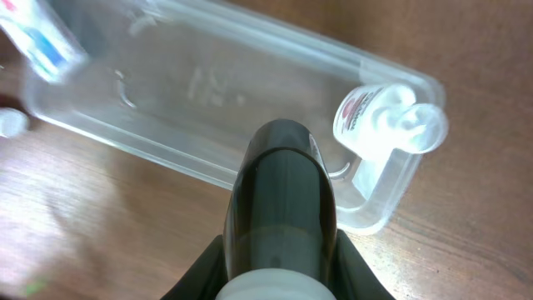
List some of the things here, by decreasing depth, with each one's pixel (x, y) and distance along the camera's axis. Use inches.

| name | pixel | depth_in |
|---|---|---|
| clear plastic tray | [185, 87] | 12.0 |
| white bottle cap | [415, 128] | 6.7 |

